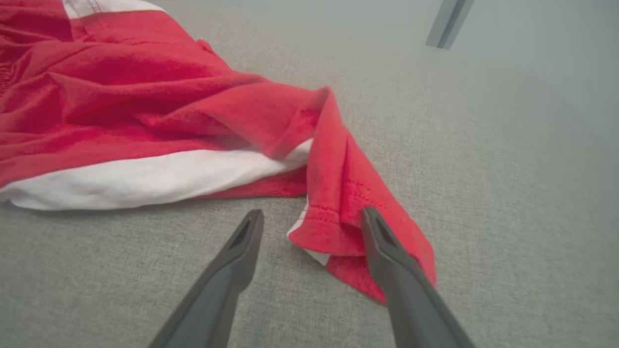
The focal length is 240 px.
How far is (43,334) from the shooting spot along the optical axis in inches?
3.96

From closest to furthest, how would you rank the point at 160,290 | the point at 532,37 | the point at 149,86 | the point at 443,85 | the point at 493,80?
the point at 160,290, the point at 149,86, the point at 443,85, the point at 493,80, the point at 532,37

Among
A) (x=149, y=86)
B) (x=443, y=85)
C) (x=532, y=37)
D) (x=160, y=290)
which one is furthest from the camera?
(x=532, y=37)

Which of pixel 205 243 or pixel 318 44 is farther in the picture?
pixel 318 44

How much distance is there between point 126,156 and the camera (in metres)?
0.127

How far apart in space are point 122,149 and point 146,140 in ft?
0.058

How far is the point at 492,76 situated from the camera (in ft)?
0.972

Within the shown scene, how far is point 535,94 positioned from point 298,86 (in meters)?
0.284

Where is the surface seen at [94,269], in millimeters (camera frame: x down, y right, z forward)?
(49, -111, 117)

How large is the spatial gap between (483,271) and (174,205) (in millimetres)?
184

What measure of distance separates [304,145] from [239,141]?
47mm

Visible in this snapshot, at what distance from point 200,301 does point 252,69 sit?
213 millimetres

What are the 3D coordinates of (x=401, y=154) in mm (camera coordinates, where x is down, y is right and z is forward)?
(-14, 68, 182)

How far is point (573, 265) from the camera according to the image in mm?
145

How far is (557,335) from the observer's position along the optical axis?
118 mm

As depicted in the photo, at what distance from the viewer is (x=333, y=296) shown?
11.9 cm

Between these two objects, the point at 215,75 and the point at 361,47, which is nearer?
the point at 215,75

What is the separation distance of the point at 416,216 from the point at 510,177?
3.81 inches

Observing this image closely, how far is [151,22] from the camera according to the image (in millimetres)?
211

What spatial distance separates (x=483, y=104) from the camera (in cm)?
24.7

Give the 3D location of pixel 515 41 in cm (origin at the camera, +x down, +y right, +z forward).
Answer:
(-32.1, 49.6, 59.2)

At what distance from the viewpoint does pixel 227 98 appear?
0.128 meters

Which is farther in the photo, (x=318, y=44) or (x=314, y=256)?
(x=318, y=44)
